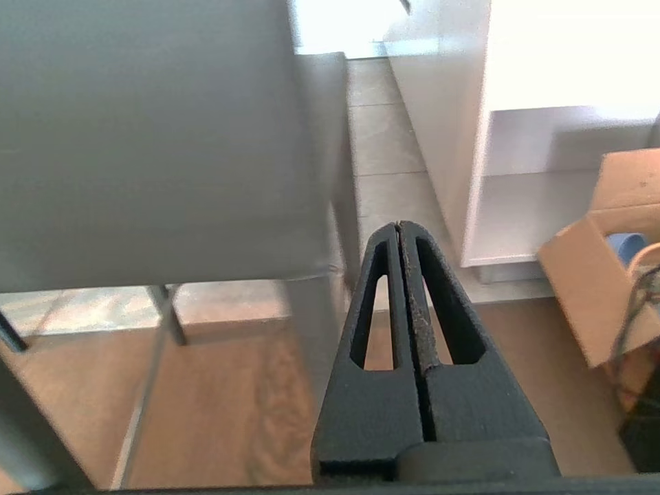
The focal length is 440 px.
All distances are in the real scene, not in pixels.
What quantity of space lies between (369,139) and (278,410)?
1134 millimetres

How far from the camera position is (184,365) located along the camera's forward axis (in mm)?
956

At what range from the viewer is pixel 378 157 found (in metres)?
1.56

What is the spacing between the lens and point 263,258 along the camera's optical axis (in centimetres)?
31.3

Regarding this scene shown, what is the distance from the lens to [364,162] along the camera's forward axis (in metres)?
1.54

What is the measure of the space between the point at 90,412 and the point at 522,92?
98.9 centimetres

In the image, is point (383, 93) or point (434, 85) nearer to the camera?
point (434, 85)

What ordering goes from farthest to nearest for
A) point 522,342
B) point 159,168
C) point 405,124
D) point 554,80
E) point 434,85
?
point 405,124, point 434,85, point 522,342, point 554,80, point 159,168

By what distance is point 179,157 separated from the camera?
26.6 centimetres

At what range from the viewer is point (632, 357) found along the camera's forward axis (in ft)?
2.26

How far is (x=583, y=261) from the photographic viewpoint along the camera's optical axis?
78.9cm

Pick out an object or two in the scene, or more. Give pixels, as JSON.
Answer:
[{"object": "cardboard box", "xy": [650, 234]}]

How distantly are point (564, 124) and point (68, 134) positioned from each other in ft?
3.75

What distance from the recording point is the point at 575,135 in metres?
1.11

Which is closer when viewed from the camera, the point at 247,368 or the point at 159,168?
the point at 159,168

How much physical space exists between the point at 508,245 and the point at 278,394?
0.57 meters

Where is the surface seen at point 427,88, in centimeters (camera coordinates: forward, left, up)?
(119.2, -26.9, 43.4)

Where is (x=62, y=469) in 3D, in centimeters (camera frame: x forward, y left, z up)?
(54.3, 31.5, -26.3)
